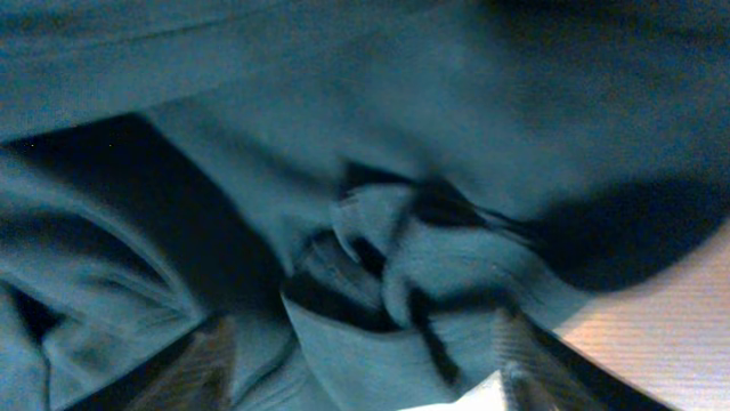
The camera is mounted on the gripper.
Operator: What's the move from fingertips to the garment at (x=242, y=201), per gripper axis (mm)? A rough figure will do.
Robot: Left by 56 mm / up by 0 mm / forward by 86 mm.
